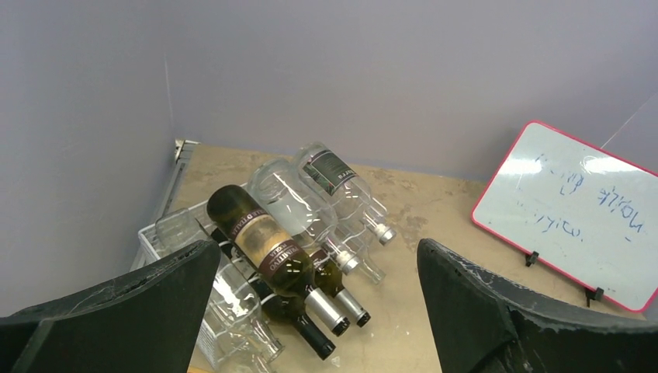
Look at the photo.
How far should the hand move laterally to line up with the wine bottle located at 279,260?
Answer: Left 7 centimeters
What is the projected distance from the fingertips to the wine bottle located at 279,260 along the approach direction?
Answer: 17 centimeters
